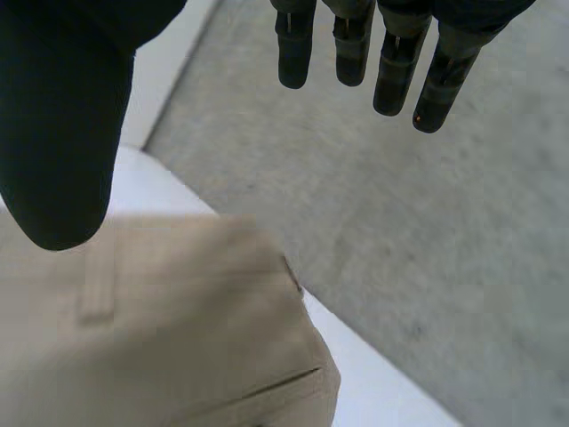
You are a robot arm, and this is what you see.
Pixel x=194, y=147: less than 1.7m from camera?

yep

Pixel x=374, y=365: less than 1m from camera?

yep

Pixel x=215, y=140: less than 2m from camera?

yep

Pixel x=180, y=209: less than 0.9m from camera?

yep

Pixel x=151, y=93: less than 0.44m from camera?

nope

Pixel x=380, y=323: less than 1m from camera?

yep

